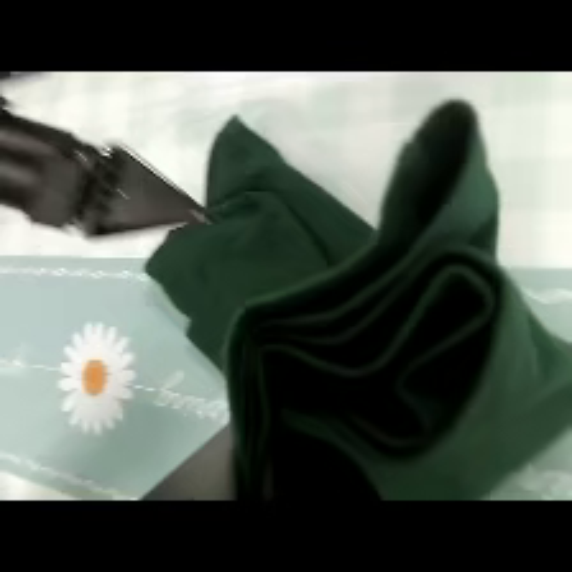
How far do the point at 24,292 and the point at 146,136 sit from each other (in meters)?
0.255

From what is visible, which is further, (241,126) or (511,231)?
(241,126)

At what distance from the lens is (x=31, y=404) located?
0.700 meters

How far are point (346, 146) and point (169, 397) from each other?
28.4 centimetres

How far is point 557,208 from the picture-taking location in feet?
1.327

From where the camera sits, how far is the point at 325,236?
0.488 m

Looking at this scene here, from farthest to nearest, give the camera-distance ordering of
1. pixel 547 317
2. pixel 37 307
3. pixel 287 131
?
pixel 37 307 → pixel 287 131 → pixel 547 317

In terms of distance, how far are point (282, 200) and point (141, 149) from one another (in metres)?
0.207

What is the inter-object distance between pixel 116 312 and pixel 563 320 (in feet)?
1.412

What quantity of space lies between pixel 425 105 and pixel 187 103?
255 mm

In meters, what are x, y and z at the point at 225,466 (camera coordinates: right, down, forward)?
(-0.006, 0.038, 0.151)

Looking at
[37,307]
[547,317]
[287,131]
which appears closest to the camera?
[547,317]

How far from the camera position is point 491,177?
42.5 cm

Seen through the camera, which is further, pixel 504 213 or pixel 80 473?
pixel 80 473

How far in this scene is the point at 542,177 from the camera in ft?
1.351

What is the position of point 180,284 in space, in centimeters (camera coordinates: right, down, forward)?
(-6.5, -3.2, 55.8)

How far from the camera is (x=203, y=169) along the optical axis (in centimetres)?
58.6

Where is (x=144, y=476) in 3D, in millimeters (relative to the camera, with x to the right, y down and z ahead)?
(-103, 156, 577)

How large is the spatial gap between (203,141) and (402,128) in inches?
8.21

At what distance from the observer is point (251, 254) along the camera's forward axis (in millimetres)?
517

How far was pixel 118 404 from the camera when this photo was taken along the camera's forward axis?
0.612 meters

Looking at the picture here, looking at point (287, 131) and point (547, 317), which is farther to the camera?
point (287, 131)

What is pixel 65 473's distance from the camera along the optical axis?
64.2 centimetres
